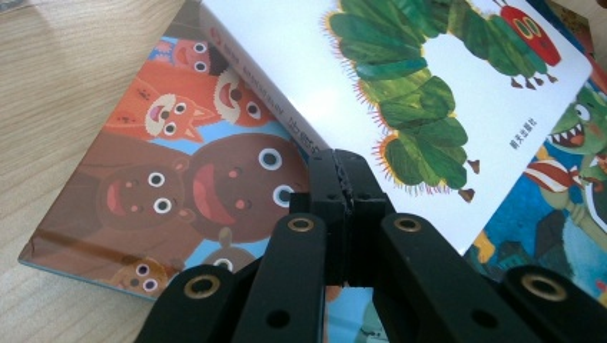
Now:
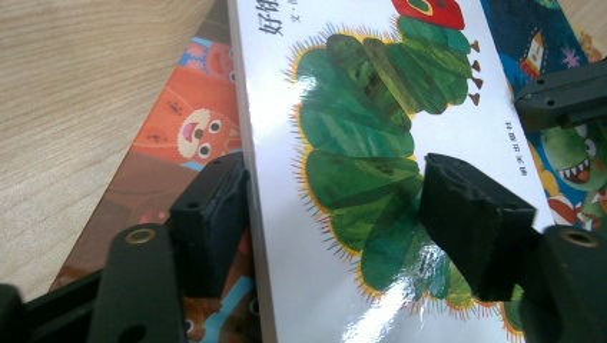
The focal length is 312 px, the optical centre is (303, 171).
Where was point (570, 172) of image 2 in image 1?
[560, 136]
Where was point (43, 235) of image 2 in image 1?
[31, 214]
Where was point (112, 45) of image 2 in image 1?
[97, 54]
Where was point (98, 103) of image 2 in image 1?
[83, 102]
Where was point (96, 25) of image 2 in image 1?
[84, 40]
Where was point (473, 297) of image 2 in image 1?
hidden
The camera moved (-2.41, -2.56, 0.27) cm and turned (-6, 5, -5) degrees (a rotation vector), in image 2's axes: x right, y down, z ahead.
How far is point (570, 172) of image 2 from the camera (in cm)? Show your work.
Match in image 1: (560, 136)
Lens distortion: small
Without the rotation = (560, 136) rotated by (6, -5, 5) degrees = (523, 126)
Disparity in x = 523 - 570 = -47 px
Pixels from centre = 523 - 303 = 220 px
Depth = (focal length * move right - pixels from centre * move ahead) / disparity = (312 * (-2.41) - 220 * 0.27) / (-47) = (-751.92 - 59.4) / (-47) = -811.32 / (-47) = 17.3 cm
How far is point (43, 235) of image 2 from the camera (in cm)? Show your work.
Match in image 1: (31, 214)
Lens distortion: small
Without the rotation = (31, 214) rotated by (6, -5, 5) degrees = (-21, 156)
Disparity in y = 156 - 235 = -79 px
Pixels from centre = 156 - 171 = -15 px
Depth = (focal length * move down - pixels from centre * move ahead) / disparity = (312 * (-2.56) - (-15) * 0.27) / (-79) = (-798.72 - (-4.05)) / (-79) = -794.67 / (-79) = 10.1 cm
